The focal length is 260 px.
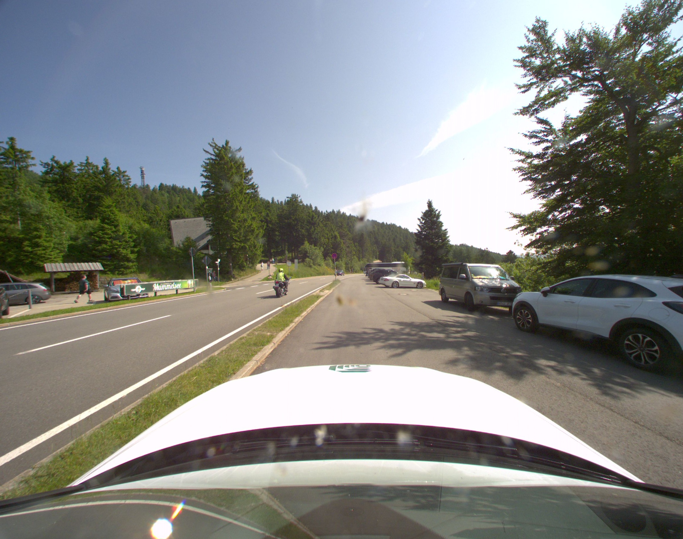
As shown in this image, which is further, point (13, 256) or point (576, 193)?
point (13, 256)

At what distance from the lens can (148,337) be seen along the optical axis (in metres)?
5.87

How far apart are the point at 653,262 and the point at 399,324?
8177 millimetres

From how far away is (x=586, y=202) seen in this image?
8.79 metres

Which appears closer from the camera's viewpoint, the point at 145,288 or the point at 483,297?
the point at 483,297

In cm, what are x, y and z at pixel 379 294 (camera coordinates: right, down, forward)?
(216, 171, 1671)

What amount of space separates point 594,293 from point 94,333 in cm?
1133

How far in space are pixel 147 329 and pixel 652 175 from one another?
47.2ft

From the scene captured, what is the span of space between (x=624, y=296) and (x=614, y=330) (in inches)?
24.4

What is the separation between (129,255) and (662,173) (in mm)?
41612

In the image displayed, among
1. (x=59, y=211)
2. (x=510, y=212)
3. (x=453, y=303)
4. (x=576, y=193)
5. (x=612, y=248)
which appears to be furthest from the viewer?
(x=59, y=211)

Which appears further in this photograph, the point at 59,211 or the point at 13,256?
the point at 59,211

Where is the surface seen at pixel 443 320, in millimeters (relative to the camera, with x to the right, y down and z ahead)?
(2920, 1567, 7685)

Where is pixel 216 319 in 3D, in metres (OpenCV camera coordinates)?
(-4.05, 1.57, 7.95)

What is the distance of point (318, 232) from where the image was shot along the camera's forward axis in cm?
7977

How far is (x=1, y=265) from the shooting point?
2440 cm

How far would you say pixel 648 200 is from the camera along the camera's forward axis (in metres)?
6.84

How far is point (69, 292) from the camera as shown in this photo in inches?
952

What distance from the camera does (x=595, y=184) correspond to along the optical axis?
735 centimetres

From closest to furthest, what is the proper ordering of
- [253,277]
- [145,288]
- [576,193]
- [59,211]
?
[576,193] < [145,288] < [59,211] < [253,277]

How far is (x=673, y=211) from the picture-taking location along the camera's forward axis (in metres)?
6.99

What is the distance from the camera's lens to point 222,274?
36203 mm

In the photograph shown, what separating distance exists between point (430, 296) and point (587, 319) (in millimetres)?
10835
